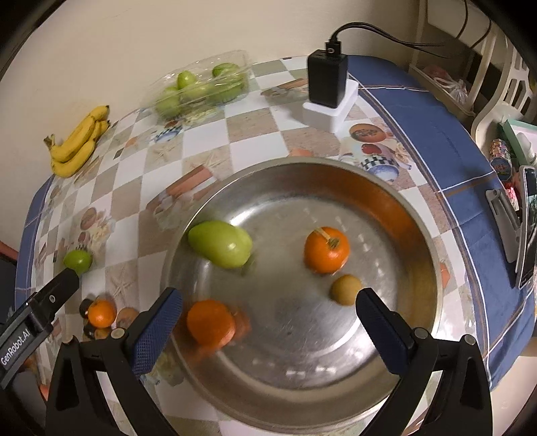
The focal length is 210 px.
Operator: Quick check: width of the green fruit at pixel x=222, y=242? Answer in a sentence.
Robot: I'd put it at 3.4 centimetres.
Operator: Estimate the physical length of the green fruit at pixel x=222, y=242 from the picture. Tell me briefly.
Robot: close to 5.6 centimetres
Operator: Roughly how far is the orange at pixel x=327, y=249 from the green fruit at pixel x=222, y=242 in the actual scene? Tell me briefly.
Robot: Approximately 8.0 centimetres.
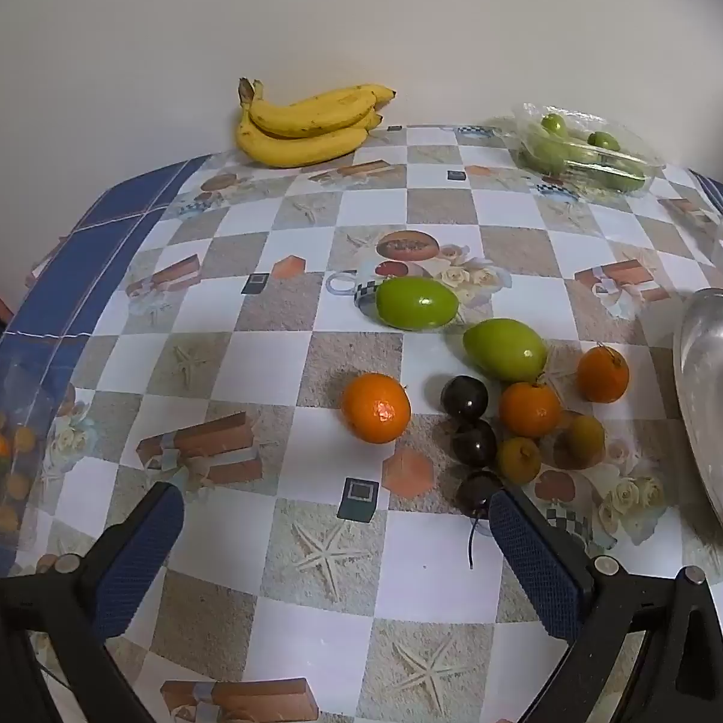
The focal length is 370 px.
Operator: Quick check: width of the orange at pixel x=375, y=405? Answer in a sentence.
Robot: I'd put it at 3.5 centimetres.
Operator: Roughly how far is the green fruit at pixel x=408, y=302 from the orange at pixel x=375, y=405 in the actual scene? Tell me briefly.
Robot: Approximately 7.8 centimetres.
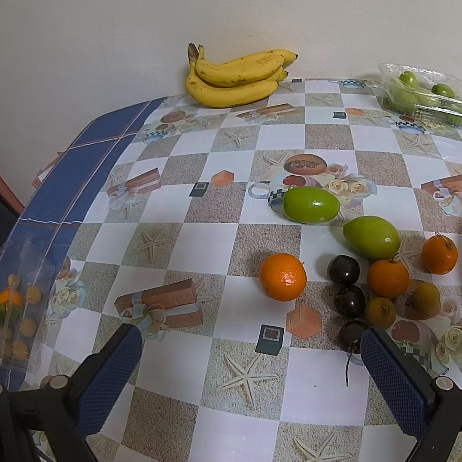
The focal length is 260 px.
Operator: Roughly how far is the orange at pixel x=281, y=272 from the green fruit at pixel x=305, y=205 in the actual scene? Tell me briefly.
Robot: Approximately 7.7 centimetres.
